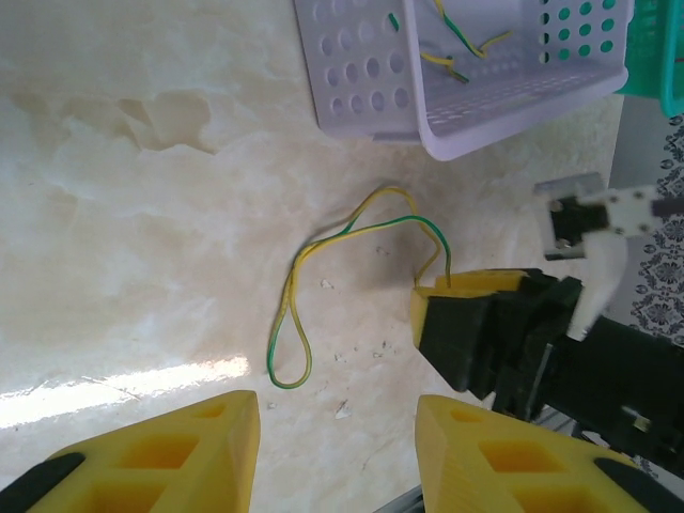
Query: Which direction, left or right, aligns the end effector with the teal basket at [654, 42]?
Result: Right.
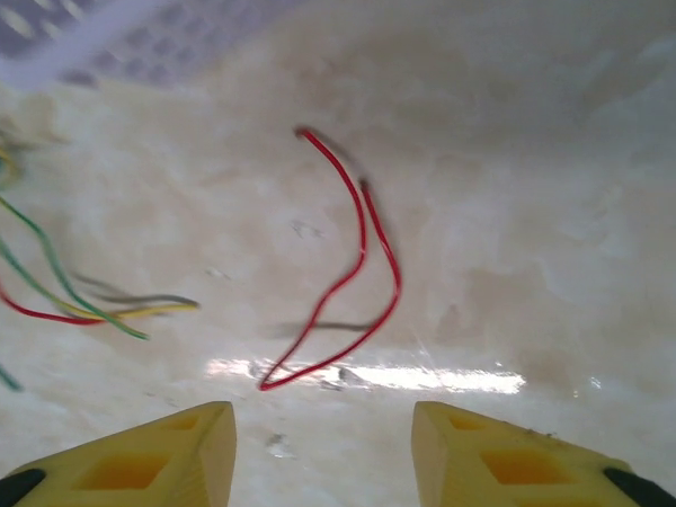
Query: Which direction, left or right, aligns the end effector with the lilac perforated plastic basket at [114, 32]?
Result: Left.
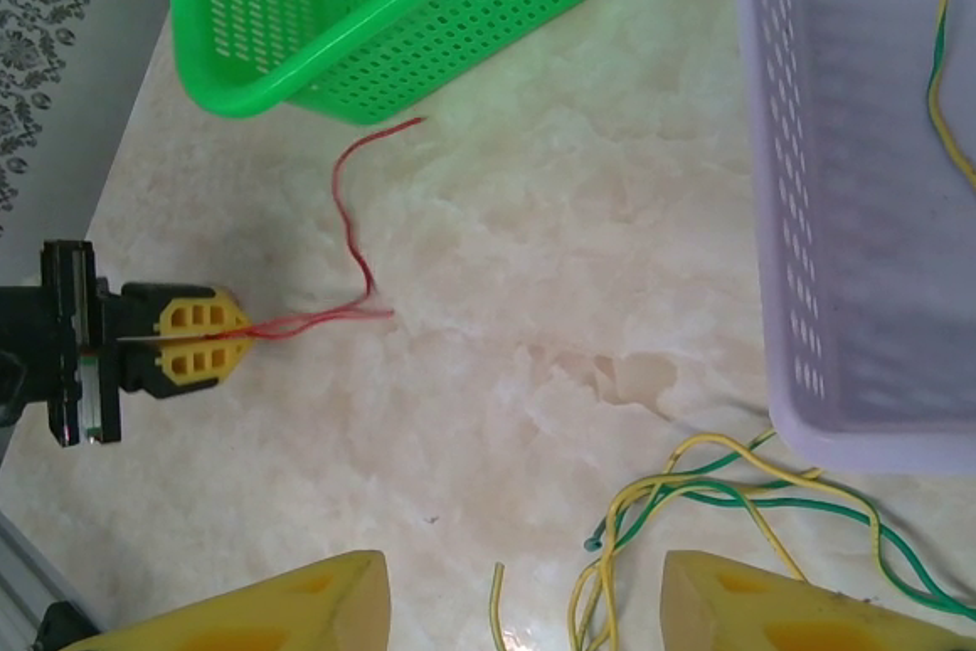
Query: Which direction, left or right, aligns the end effector with the lilac perforated plastic basket at [912, 330]?
Result: Right.
